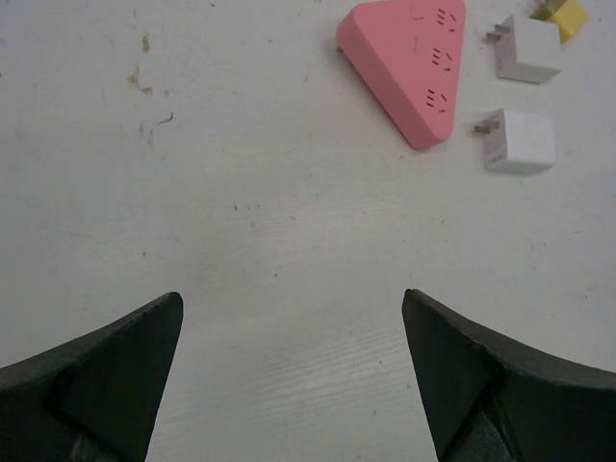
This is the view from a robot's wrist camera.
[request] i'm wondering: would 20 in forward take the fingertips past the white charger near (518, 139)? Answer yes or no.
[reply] yes
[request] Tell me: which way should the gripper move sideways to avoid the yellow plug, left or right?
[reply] left
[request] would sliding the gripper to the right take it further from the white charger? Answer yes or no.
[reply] no
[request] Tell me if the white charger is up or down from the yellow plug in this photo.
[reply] down
